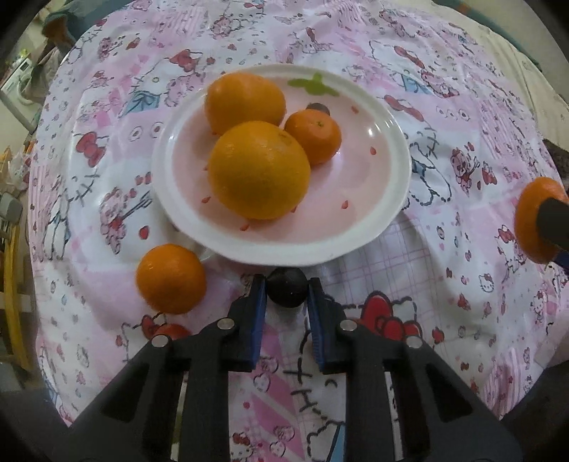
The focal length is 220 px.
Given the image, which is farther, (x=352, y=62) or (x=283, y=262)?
(x=352, y=62)

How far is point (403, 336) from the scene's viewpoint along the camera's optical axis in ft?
0.401

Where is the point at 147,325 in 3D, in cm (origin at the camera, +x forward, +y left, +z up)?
(11.6, 9.4, -6.6)

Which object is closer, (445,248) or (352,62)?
(445,248)

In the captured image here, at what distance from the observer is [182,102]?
15.4cm

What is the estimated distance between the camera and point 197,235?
0.115 meters

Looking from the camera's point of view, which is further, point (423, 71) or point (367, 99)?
point (423, 71)

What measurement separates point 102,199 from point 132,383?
15.3 cm

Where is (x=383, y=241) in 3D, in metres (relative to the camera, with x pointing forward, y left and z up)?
(0.141, -0.067, -0.009)

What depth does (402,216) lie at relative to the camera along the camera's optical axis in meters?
0.143

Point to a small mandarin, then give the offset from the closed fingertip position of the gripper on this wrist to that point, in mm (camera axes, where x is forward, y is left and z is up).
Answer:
[313, 137], offset (10, -19, 97)

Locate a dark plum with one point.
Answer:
[318, 106]

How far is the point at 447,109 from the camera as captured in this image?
183 millimetres

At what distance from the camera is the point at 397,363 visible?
6.0 cm

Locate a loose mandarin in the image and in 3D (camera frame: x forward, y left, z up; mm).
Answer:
[170,279], at (102, 61, -27)

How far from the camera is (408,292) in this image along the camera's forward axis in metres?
0.131

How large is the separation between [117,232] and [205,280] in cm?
8.2

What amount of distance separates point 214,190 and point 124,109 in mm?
174

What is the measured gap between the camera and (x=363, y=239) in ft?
0.394

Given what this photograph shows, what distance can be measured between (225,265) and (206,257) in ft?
0.047
